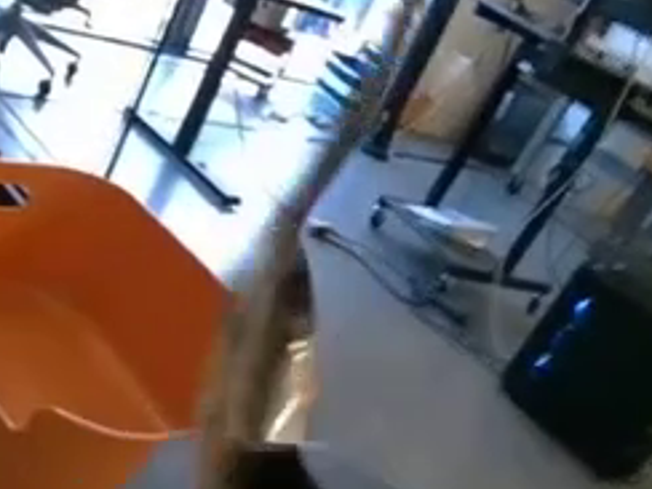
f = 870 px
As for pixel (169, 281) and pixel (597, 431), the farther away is pixel (597, 431).
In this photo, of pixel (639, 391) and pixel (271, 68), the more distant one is pixel (271, 68).
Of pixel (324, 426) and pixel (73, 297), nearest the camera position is pixel (73, 297).
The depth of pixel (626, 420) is 2.7 meters.
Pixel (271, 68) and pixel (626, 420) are 2.6 meters apart.
